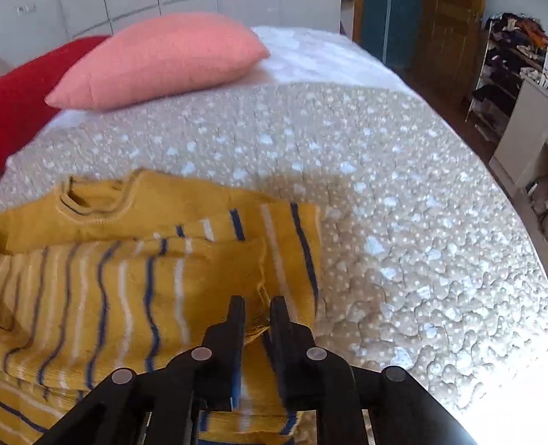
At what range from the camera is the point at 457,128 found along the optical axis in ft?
4.965

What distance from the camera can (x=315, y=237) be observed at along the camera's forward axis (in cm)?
17.9

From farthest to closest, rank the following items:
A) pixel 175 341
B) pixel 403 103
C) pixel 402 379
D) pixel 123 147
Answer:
pixel 403 103 > pixel 123 147 > pixel 175 341 > pixel 402 379

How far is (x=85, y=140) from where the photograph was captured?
1.083 ft

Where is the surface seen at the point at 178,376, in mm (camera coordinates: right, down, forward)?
(-28, 46, 63)

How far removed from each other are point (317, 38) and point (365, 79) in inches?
18.43

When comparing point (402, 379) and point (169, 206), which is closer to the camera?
point (402, 379)

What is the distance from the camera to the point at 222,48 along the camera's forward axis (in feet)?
1.073

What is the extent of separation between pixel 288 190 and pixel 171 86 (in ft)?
1.002

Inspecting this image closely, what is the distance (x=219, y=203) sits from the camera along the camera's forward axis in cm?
20.2

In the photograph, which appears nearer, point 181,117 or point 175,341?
point 175,341

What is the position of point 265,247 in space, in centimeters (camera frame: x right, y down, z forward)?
(-0.6, 1.7, 17.6)

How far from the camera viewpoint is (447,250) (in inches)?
7.71

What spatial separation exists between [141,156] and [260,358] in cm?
27.4

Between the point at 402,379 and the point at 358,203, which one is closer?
the point at 402,379

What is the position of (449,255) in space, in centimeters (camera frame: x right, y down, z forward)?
(15.9, 2.7, 19.3)

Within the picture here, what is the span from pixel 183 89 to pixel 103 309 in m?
0.384

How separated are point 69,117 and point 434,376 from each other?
79.7cm

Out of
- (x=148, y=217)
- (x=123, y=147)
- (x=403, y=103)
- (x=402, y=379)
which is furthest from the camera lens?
(x=403, y=103)

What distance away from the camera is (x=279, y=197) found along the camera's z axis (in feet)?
0.776

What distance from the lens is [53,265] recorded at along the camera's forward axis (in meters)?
0.168

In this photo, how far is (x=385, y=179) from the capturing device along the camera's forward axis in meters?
0.254

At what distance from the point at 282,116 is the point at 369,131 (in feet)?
0.391
